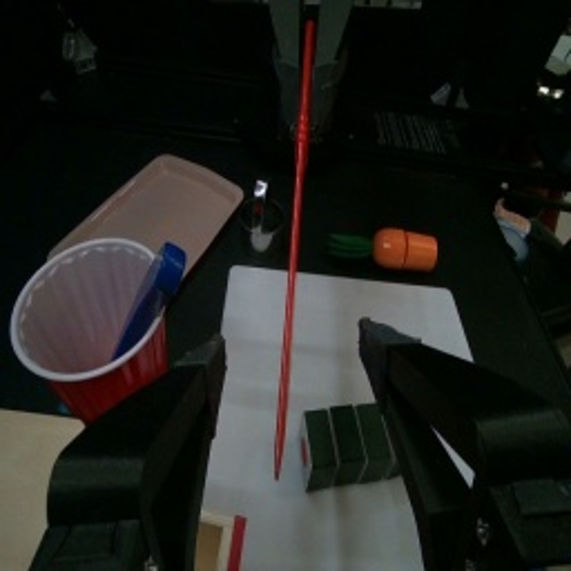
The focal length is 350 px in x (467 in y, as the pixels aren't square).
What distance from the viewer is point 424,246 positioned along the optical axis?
1.503ft

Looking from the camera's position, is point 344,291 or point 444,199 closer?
point 344,291

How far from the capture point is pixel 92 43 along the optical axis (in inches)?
28.31

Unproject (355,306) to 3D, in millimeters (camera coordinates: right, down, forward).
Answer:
(87, 19, 437)

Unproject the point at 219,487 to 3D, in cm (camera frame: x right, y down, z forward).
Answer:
(-5.9, 13.1, 29.9)

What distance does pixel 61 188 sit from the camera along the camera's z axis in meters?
0.508

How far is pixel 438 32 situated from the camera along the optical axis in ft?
2.230

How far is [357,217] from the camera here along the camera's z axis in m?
0.547

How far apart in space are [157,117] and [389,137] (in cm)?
43.9

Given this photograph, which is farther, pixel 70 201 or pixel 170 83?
pixel 170 83

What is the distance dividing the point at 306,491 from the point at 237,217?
0.306 m

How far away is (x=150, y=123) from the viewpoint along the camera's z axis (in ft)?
1.995

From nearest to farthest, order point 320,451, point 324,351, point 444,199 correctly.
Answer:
point 320,451 < point 324,351 < point 444,199

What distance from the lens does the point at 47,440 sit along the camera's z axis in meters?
0.202

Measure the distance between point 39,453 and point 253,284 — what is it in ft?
0.894

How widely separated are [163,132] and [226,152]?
0.122 metres

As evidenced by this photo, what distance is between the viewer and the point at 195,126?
618mm

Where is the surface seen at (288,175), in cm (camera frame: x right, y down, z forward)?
(0.3, -14.1, 57.6)

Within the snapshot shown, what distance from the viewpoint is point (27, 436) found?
0.202 m

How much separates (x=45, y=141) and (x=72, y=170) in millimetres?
92

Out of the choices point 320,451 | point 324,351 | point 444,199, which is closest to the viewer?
point 320,451

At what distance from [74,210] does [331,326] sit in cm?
37.8

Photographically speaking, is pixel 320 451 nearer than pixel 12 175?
Yes
